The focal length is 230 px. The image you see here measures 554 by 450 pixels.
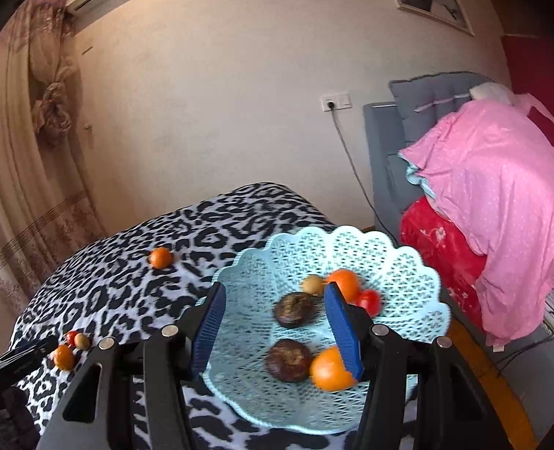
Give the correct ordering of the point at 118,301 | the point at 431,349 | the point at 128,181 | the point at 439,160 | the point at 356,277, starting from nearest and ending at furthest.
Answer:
the point at 431,349
the point at 356,277
the point at 118,301
the point at 439,160
the point at 128,181

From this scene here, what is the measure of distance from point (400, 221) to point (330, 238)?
3.541ft

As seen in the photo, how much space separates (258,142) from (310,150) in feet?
0.938

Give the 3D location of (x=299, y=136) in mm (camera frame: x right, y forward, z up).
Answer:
(123, 1151, 475)

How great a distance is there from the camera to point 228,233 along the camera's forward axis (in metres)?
0.403

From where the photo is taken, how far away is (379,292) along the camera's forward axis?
214 mm

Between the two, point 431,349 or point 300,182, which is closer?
point 431,349

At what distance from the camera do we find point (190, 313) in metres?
0.087

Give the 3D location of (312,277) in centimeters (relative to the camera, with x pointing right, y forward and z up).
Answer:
(3.7, 23.4, -5.6)

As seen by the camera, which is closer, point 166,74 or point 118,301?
point 118,301

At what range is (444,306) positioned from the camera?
0.431 feet

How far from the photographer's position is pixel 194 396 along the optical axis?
0.157m

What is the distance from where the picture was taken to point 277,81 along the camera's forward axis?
3.328ft

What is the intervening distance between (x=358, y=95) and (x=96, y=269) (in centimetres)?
142.6

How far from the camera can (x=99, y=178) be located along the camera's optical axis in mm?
1012

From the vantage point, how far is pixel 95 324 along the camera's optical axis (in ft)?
0.818

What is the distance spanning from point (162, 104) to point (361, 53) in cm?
117.2

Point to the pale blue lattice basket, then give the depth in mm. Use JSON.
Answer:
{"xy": [403, 268], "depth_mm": 200}
